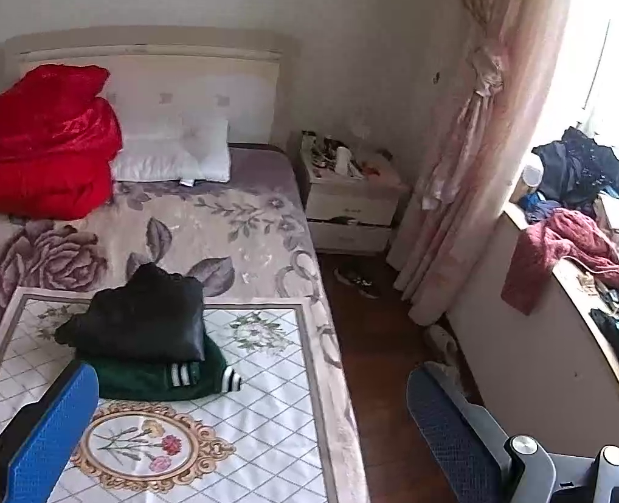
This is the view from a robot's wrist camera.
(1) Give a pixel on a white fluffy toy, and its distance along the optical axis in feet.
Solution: can't see any white fluffy toy
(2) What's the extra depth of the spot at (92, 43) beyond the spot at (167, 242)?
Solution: 0.9ft
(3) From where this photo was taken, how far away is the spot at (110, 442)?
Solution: 2.0ft
